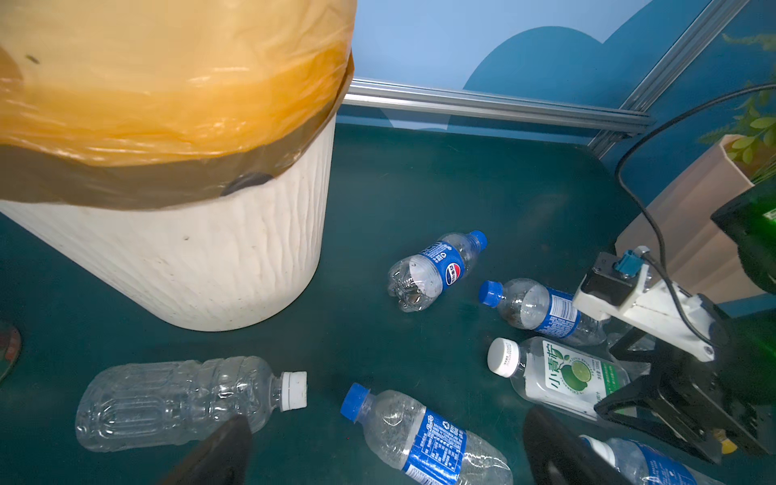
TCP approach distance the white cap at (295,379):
0.110 m
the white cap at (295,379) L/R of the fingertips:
left
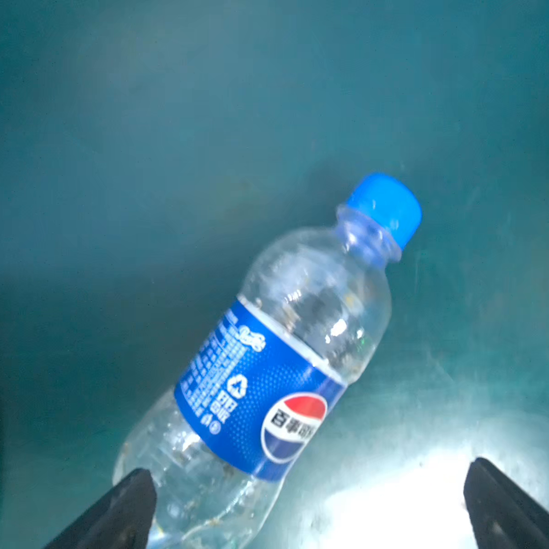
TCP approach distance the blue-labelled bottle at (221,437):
0.008 m
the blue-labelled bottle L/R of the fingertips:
left
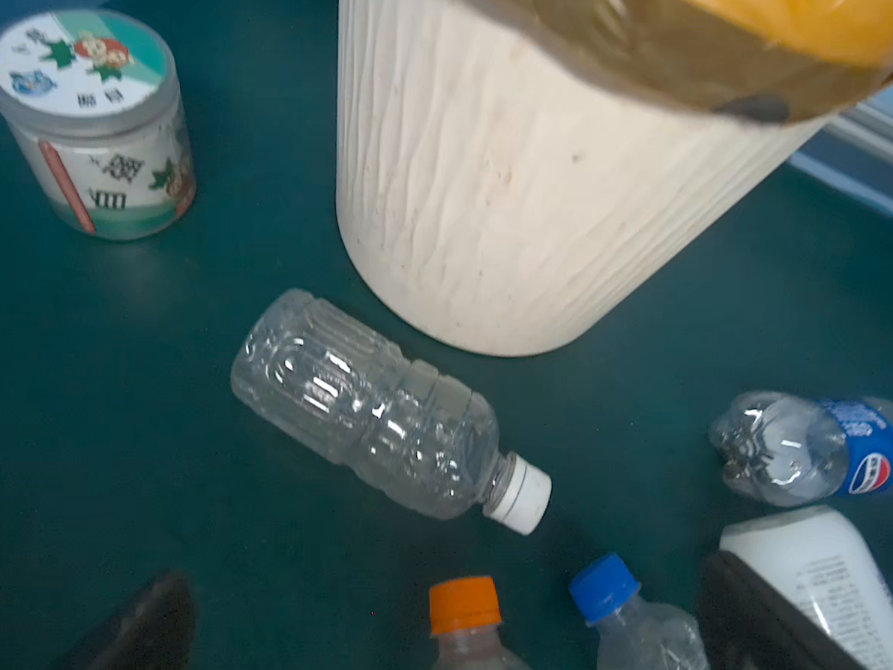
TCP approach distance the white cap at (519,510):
0.105 m
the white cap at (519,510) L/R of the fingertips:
right
